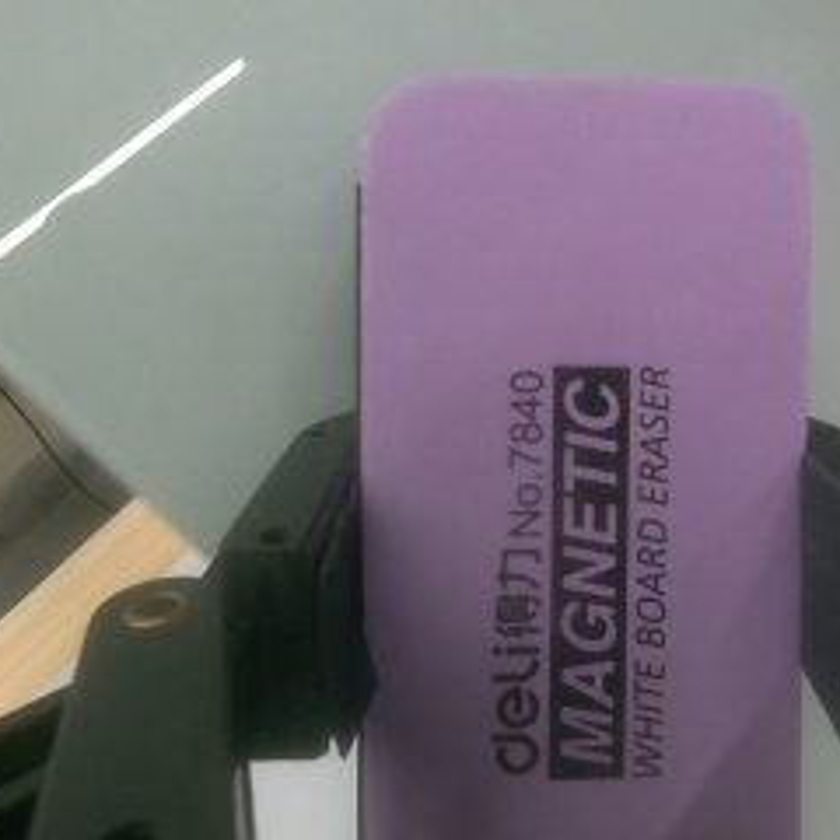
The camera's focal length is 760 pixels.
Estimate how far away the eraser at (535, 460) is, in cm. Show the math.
Physical span ≈ 4.5 cm
Edges: (362, 460), (796, 460)
Span in pixels = 796 − 362 = 434 px
Distance from the camera = focal length × physical span ÷ span in pixels = 760 × 4.5 ÷ 434 = 7.9 cm
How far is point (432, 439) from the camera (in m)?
0.077
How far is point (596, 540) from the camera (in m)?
0.077
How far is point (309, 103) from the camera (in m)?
0.117
